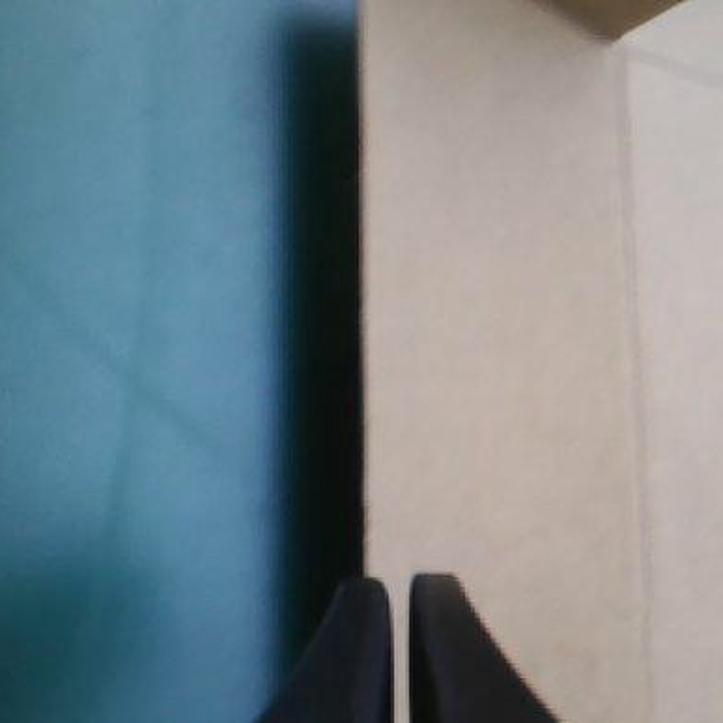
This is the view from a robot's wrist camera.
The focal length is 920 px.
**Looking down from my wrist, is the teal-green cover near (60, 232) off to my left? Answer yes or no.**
Yes

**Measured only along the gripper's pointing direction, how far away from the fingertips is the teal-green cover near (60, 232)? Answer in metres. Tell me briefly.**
The approach depth from the fingertips to the teal-green cover near (60, 232) is about 0.097 metres.

